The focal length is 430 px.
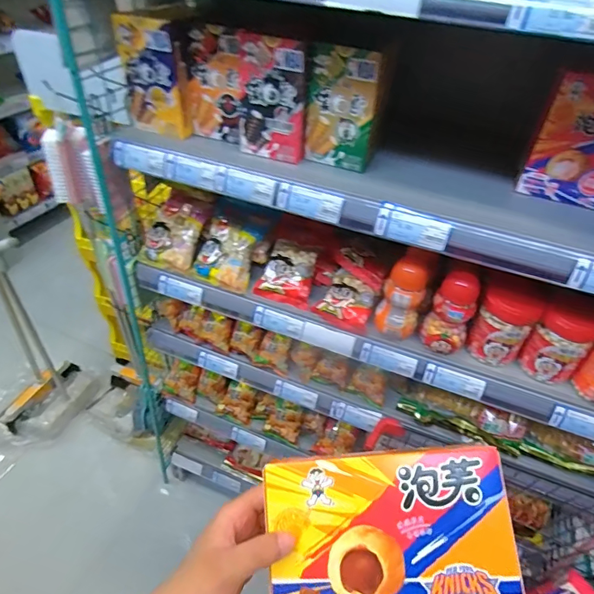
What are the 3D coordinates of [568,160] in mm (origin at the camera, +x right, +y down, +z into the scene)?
(369, -185, 586)

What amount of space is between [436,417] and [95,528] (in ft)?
4.811

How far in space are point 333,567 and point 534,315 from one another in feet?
1.682

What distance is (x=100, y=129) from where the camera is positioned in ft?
2.256

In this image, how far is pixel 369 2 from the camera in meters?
0.435

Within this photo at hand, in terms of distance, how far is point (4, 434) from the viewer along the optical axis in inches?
62.69

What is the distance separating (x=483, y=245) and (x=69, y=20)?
2.029ft

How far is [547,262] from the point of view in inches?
21.23

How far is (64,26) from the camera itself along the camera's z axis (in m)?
0.569

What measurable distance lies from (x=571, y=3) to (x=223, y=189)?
452mm

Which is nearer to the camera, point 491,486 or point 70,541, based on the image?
point 491,486

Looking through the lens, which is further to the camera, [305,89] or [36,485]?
[36,485]

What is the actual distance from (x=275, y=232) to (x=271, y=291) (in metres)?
0.124

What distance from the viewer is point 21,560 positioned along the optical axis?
153.7 cm

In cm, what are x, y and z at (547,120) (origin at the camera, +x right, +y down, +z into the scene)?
(33.2, -23.5, 57.3)

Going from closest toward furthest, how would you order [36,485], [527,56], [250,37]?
[250,37] < [527,56] < [36,485]

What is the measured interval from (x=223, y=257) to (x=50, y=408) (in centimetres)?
121.2

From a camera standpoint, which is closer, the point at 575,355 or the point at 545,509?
the point at 575,355

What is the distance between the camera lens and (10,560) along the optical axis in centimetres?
152.1

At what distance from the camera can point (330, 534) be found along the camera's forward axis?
288mm

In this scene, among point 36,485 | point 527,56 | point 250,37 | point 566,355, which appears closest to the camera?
point 250,37

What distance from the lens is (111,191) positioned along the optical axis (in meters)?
0.751

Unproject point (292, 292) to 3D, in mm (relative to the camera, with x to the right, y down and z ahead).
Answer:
(-8, -8, 780)
